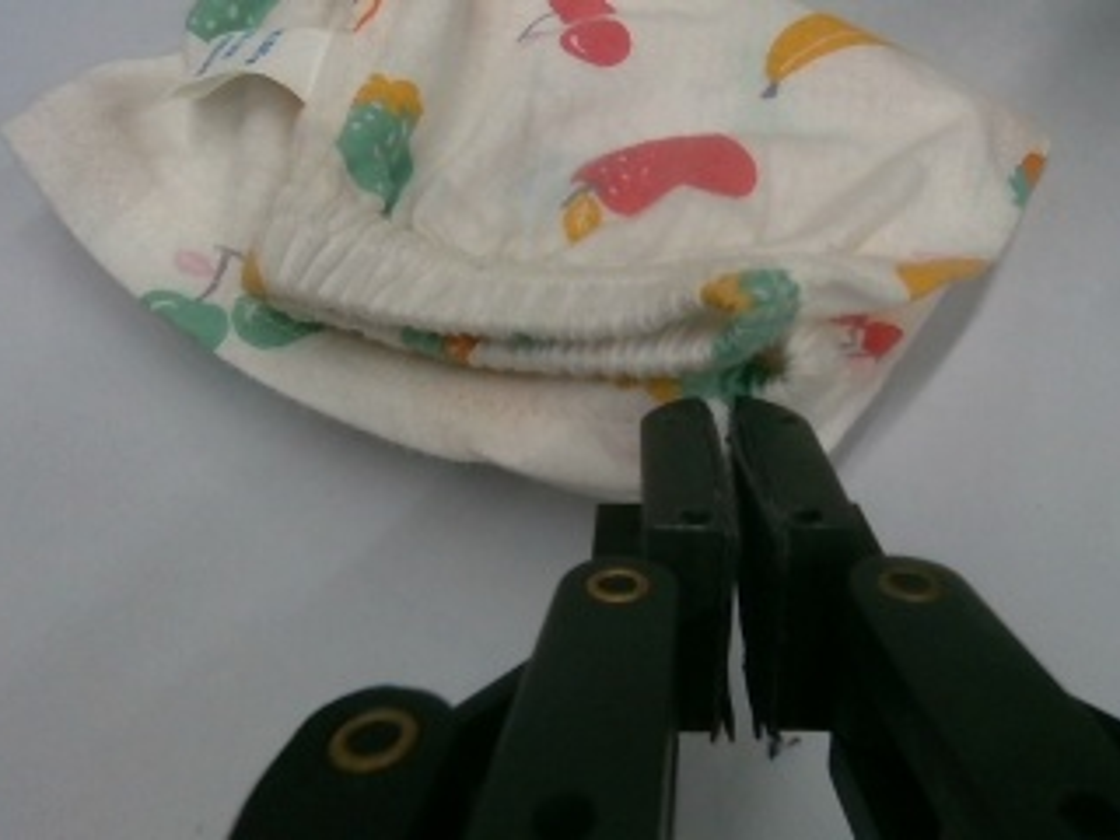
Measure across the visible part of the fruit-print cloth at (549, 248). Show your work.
Physical size ≈ 15.7 cm
Opposite edges: (89, 248), (1002, 248)
Apparent size = 1002 - 89 = 913 px
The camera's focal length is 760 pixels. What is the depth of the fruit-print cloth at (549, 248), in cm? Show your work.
Distance = focal length × physical size / apparent size = 760 × 15.7 / 913 = 13.1 cm
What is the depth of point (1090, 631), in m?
0.132
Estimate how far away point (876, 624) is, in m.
0.064
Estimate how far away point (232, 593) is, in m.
0.120
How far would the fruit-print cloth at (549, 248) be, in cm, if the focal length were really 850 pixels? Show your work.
Distance = focal length × physical size / apparent size = 850 × 15.7 / 913 = 14.6 cm
